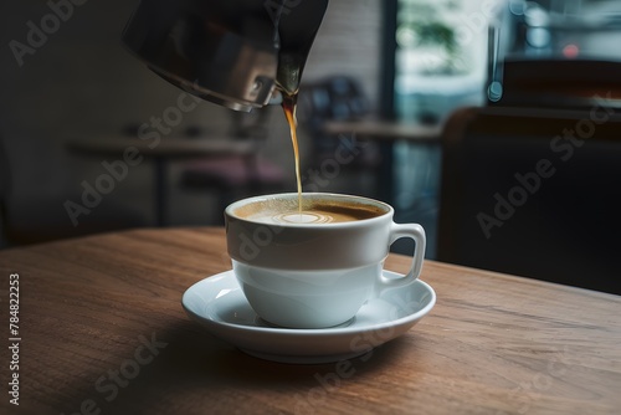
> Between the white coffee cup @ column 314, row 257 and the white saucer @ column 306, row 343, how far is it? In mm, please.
54 mm
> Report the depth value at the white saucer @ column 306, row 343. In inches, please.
24.0 in
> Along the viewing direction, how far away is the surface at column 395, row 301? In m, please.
0.710 m
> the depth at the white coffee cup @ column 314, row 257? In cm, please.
63.3 cm
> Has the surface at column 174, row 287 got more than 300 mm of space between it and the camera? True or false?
true
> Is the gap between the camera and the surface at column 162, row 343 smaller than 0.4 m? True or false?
false
